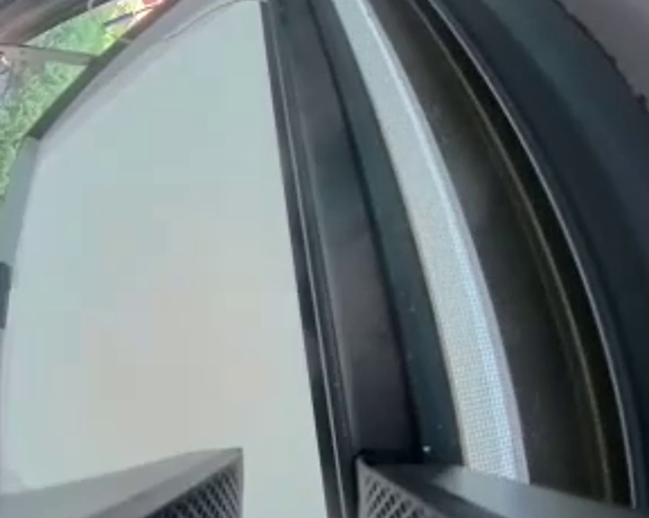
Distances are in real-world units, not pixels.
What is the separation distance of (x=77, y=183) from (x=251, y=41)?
36.4 cm

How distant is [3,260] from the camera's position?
508 mm

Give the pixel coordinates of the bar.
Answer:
(321, 257)

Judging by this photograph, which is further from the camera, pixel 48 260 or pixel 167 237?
pixel 48 260

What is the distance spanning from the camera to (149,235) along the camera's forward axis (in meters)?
0.359

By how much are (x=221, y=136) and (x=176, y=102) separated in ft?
0.436

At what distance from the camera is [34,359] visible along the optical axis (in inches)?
15.67

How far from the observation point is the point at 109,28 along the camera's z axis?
509 mm

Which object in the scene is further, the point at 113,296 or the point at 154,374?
the point at 113,296

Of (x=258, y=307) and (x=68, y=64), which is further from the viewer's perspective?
(x=68, y=64)

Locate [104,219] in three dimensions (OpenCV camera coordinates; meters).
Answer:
(-0.298, -0.058, 0.410)

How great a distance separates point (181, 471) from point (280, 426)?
166 mm

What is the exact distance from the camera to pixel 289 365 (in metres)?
0.248

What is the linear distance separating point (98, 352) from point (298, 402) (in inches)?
10.53

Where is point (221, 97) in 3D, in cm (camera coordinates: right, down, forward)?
(-12.1, -19.8, 38.4)

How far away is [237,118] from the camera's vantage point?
1.179ft

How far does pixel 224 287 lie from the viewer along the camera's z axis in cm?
29.5

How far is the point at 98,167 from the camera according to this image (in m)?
0.467
